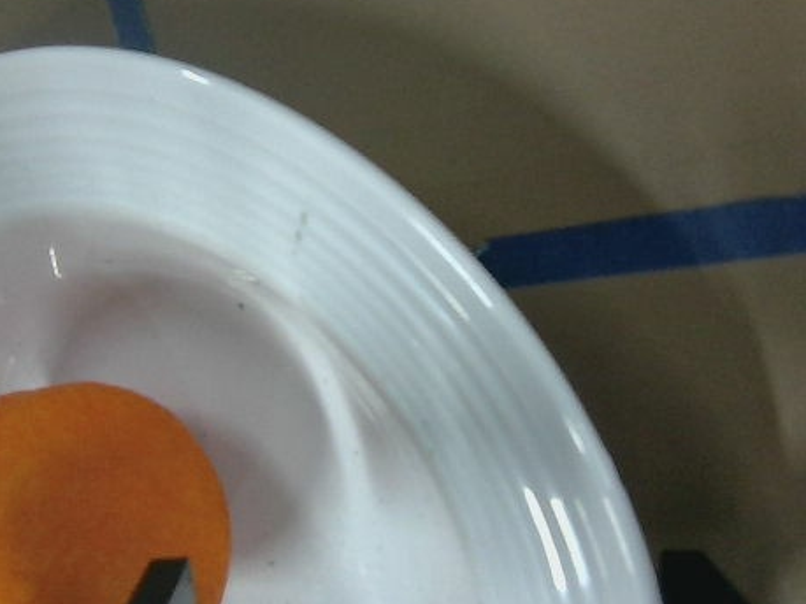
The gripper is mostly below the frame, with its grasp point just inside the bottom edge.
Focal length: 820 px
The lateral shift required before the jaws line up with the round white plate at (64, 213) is 73 millimetres left.
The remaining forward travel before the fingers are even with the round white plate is 15 millimetres.
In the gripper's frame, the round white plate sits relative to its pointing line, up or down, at 71 millimetres up.
